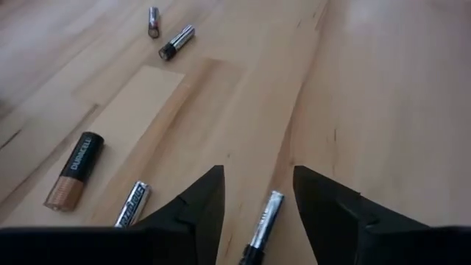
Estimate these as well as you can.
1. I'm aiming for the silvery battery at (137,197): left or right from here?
Looks like left.
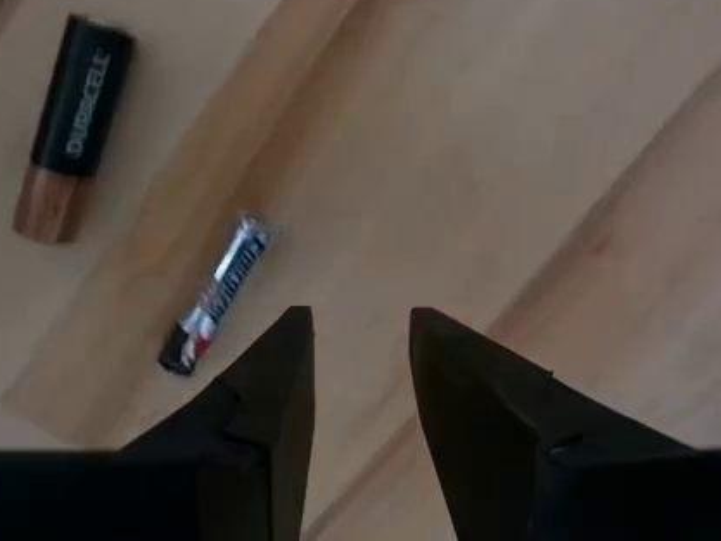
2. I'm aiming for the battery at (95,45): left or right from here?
Looks like left.
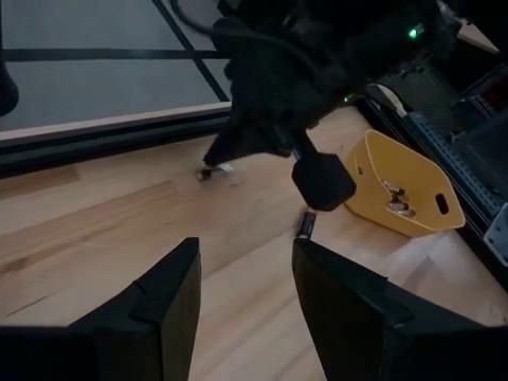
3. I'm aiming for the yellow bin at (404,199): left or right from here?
Looks like right.
